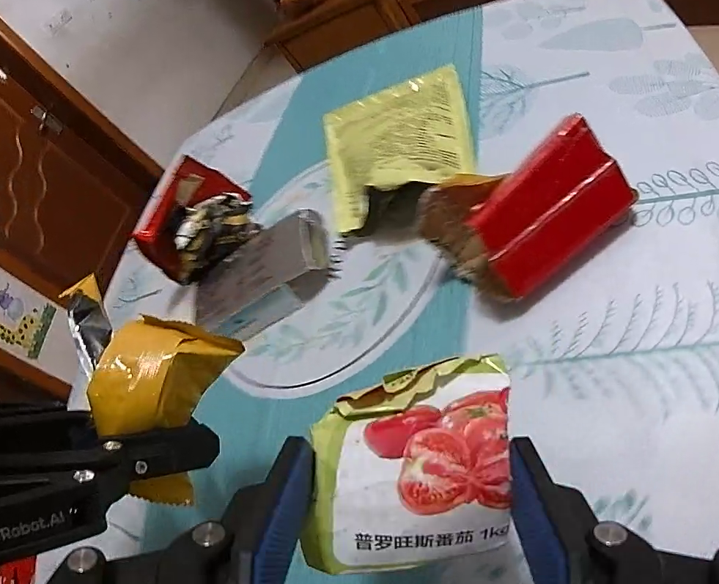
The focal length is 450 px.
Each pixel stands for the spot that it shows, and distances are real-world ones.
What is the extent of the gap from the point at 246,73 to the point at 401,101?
2.93m

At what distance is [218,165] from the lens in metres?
0.49

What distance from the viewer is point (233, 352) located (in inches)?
6.89

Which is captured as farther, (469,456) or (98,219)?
(98,219)

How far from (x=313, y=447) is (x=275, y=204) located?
281mm

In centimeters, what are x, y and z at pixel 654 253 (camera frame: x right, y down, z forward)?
(13.6, -2.1, 17.6)

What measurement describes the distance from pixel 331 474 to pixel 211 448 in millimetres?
83

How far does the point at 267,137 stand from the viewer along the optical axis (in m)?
0.45

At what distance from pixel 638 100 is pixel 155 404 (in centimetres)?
30.8

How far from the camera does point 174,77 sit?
2.30m

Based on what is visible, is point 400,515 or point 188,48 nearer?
point 400,515

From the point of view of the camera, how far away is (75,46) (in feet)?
5.62

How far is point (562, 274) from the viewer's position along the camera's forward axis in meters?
0.20

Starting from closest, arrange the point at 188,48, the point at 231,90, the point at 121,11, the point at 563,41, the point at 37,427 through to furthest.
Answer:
the point at 37,427, the point at 563,41, the point at 121,11, the point at 188,48, the point at 231,90

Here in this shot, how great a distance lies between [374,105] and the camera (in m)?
0.34

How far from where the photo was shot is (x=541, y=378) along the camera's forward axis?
179 millimetres

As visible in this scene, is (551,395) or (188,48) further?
(188,48)

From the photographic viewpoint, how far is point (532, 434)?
0.17m

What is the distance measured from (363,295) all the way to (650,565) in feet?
0.71

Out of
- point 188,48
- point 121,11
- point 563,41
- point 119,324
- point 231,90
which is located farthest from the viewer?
point 231,90

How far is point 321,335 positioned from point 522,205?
0.451 feet

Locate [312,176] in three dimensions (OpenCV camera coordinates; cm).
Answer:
(-3.9, -9.4, 35.9)

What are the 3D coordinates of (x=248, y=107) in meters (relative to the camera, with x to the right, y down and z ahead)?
(-0.151, -0.245, 0.547)
